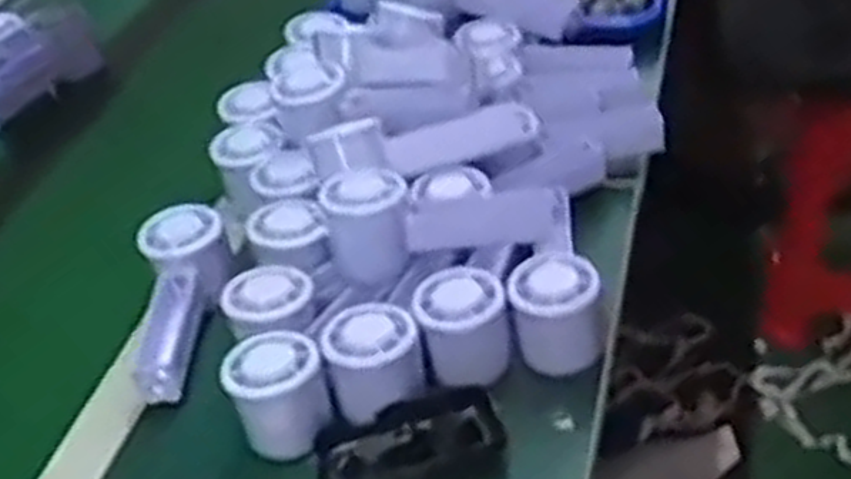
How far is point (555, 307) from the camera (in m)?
0.676
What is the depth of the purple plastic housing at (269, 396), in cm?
66.1
